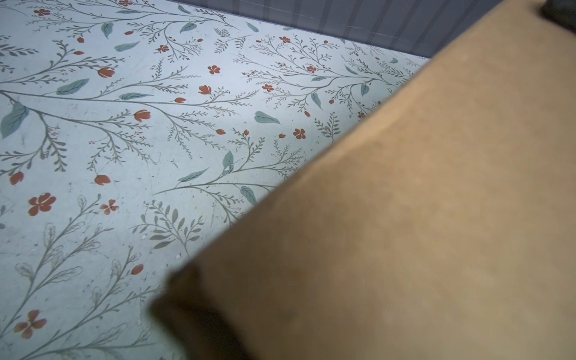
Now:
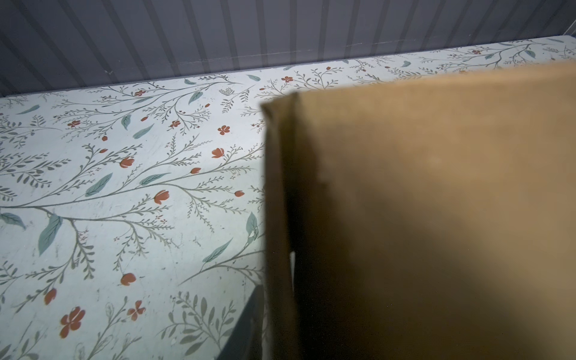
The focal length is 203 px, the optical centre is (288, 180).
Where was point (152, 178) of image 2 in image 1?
[133, 96]
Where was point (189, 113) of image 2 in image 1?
[179, 42]
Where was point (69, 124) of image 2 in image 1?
[36, 11]
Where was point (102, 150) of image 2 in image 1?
[77, 52]
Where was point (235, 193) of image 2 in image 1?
[216, 131]
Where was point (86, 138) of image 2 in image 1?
[58, 33]
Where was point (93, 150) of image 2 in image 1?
[66, 48]
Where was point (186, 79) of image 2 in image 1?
[180, 5]
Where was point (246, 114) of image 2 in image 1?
[239, 61]
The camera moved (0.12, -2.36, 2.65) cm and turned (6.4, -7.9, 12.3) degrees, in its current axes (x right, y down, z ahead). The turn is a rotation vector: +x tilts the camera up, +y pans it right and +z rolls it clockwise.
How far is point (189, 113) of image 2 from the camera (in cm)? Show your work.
In image 1: (179, 42)
Lens distortion: small, but non-square pixels can throw off triangulation
Depth ≈ 29.0 cm
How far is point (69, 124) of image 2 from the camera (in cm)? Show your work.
In image 1: (36, 11)
Lens distortion: small, but non-square pixels can throw off triangulation
Depth ≈ 28.0 cm
